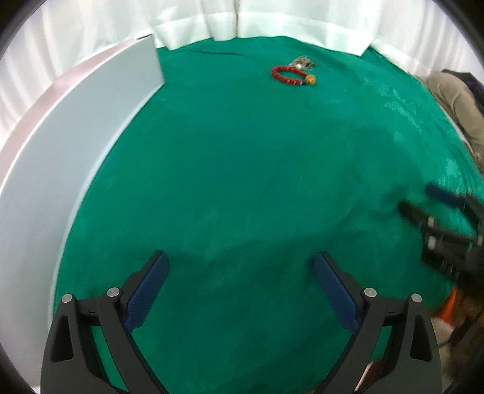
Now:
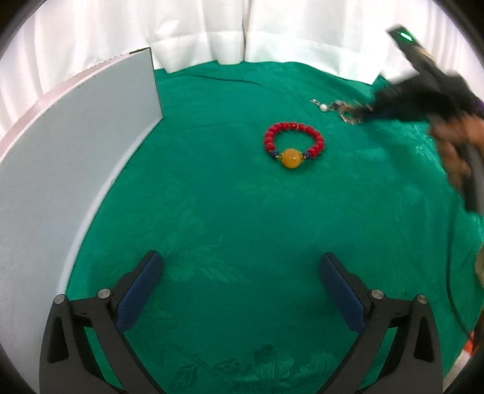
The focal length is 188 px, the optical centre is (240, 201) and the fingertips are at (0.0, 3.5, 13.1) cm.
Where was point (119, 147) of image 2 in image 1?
[124, 112]
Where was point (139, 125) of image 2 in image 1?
[143, 91]
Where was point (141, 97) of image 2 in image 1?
[147, 68]
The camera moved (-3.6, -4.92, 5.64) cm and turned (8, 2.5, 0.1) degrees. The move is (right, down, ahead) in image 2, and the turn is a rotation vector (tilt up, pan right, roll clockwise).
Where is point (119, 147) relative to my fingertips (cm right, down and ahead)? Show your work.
Same point in image 1: (124, 112)
Lens distortion: too large to triangulate
Estimated depth ≈ 14.3 cm
Right of the camera ≈ -11.2 cm
Down from the camera ≈ -5.0 cm
Offset = (right, down, depth) - fingertips = (-11.2, -5.0, 14.3) - (0.0, 3.5, 13.1) = (-11.2, -8.5, 1.2) cm
Would the fingertips close on that exact spot? no
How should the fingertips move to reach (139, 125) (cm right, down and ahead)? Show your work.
Same point in image 1: (143, 91)
Lens distortion: too large to triangulate
Estimated depth ≈ 16.4 cm
Right of the camera ≈ -10.5 cm
Down from the camera ≈ -7.9 cm
Offset = (right, down, depth) - fingertips = (-10.5, -7.9, 16.4) - (0.0, 3.5, 13.1) = (-10.5, -11.4, 3.3) cm
Would the fingertips close on that exact spot? no
